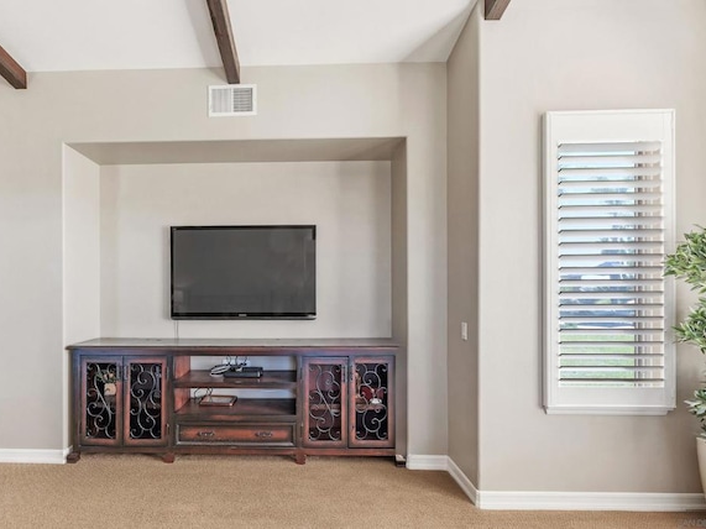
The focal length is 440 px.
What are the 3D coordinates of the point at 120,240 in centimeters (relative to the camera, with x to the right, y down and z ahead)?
(-201, -21, 382)

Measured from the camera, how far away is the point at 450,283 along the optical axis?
3.12 meters

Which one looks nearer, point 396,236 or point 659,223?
point 659,223

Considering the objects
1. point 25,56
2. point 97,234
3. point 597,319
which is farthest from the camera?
point 97,234

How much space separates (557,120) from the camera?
261 cm

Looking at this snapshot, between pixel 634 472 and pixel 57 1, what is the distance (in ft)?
15.0

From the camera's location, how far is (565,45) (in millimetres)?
2675

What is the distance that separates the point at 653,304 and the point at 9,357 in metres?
4.38

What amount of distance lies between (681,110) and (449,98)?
1393 millimetres

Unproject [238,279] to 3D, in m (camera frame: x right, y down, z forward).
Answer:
(-0.95, 0.13, 3.66)

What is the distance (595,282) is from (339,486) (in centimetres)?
205

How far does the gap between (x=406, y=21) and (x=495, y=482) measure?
292 centimetres

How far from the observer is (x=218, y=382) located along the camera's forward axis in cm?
332

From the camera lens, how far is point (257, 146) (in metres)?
3.38

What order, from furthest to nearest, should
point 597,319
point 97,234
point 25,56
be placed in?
point 97,234
point 25,56
point 597,319

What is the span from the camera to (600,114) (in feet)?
8.56

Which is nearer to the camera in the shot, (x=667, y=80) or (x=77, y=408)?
(x=667, y=80)

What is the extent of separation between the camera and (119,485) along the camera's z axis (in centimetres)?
292

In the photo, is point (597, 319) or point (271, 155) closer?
point (597, 319)

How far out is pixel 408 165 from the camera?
10.5 feet

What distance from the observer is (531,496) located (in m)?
2.67

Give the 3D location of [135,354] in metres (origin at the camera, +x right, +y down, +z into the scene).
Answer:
(-1.61, 0.66, 3.28)

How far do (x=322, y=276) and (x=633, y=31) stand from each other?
2697 mm
